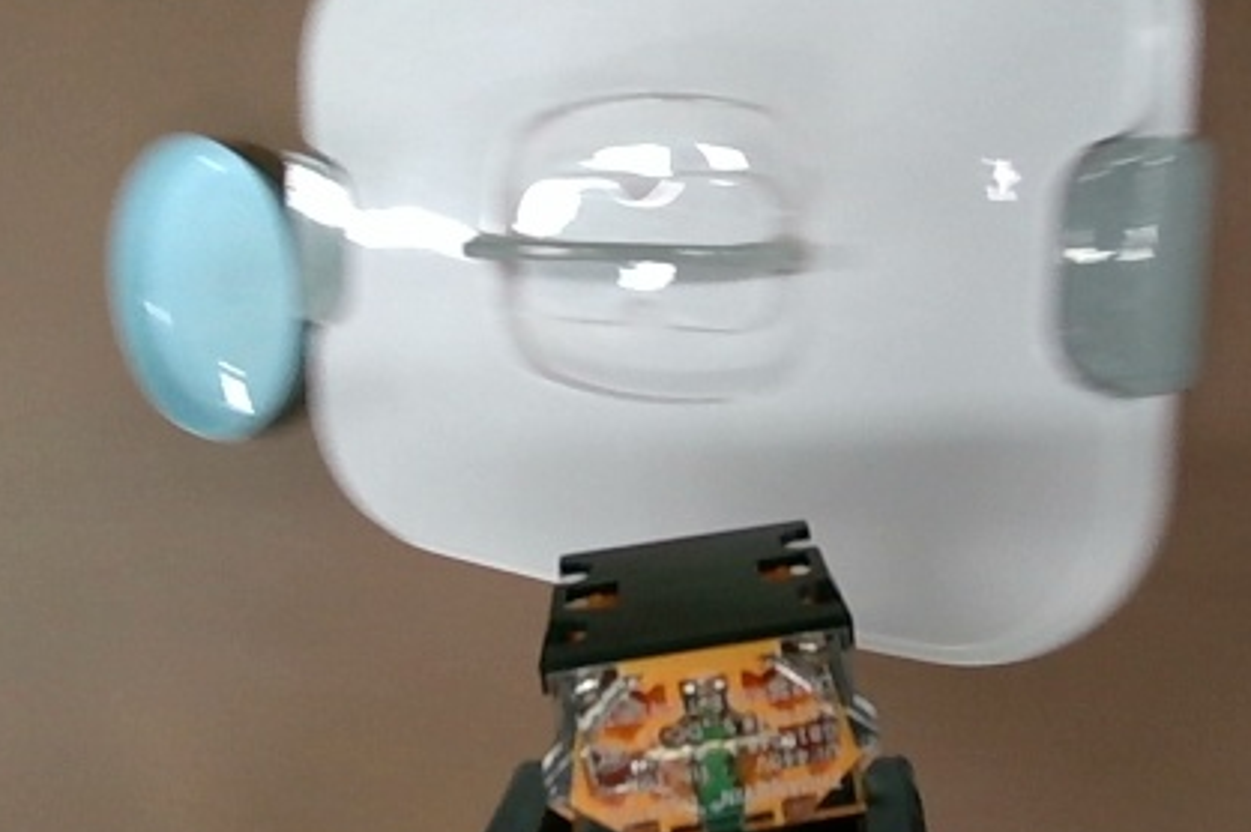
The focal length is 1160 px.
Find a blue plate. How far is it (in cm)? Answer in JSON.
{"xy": [205, 270], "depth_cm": 71.5}
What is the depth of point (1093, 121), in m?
0.300
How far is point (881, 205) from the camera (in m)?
0.333
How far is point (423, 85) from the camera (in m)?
0.414
